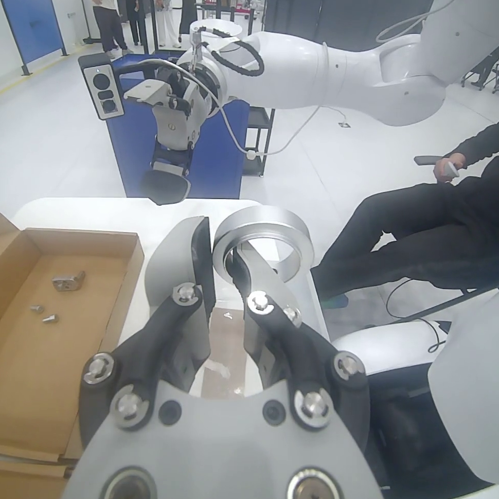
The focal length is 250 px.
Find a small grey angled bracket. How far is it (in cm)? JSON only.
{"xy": [67, 281], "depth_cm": 41.7}
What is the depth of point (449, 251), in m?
0.822
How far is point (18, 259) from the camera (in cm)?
43.0
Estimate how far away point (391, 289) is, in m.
1.347
